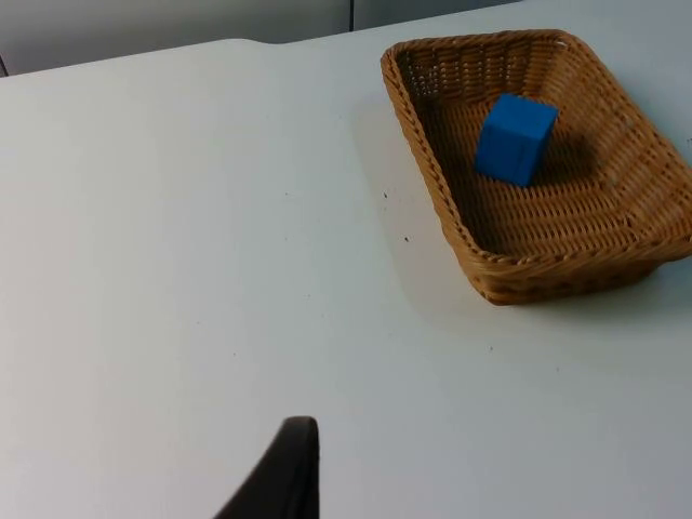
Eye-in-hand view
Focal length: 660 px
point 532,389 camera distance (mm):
453
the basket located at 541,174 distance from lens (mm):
586
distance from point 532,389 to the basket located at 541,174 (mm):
217
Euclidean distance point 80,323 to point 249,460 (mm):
169
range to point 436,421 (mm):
437
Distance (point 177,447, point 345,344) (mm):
132
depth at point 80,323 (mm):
485
